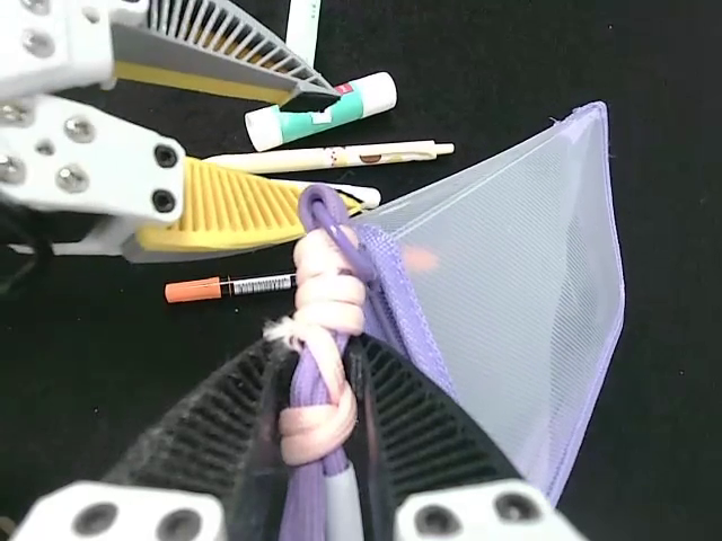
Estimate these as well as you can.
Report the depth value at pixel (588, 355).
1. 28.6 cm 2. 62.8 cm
1
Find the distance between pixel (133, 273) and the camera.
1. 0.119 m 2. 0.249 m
2
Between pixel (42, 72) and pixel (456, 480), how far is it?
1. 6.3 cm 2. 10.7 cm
2
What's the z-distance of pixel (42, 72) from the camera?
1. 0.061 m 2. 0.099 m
2
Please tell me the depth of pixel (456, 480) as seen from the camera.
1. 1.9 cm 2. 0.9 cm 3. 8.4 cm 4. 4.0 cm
3
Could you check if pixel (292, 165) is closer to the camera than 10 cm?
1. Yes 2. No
2
